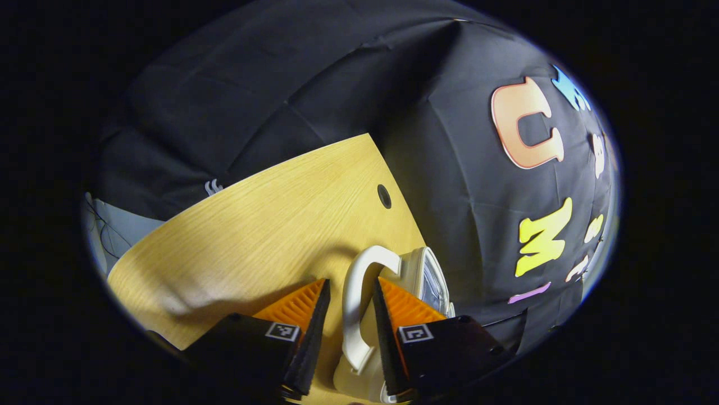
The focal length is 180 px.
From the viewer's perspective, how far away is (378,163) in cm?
39.3

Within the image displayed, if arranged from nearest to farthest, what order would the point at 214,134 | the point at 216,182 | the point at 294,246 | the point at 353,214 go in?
the point at 294,246 < the point at 353,214 < the point at 214,134 < the point at 216,182

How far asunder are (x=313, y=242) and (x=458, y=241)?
20.70 inches

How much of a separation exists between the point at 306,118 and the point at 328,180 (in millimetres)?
352

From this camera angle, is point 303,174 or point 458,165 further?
point 458,165

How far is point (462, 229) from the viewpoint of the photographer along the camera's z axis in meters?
0.487

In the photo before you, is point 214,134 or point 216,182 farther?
point 216,182

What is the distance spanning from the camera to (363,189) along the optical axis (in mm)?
270

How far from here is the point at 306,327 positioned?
0.069 meters

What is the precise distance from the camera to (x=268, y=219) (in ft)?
0.378

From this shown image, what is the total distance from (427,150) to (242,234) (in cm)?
43.5

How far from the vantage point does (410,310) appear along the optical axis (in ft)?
0.289

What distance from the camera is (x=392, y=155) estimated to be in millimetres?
442

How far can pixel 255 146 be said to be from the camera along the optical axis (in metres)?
0.479

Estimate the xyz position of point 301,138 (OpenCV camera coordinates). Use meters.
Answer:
(-0.164, -0.224, 0.471)

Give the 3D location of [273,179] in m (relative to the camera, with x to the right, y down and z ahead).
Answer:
(-0.066, -0.023, 0.130)

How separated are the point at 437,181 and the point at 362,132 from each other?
248 mm

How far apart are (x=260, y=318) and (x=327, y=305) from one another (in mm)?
53

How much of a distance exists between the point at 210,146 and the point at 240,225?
510 mm

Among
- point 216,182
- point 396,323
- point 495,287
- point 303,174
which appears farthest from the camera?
point 495,287

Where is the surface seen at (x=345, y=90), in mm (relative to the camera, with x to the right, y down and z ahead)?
(-31, -331, 366)

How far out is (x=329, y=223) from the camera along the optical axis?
0.574 feet

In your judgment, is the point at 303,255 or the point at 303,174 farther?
the point at 303,174
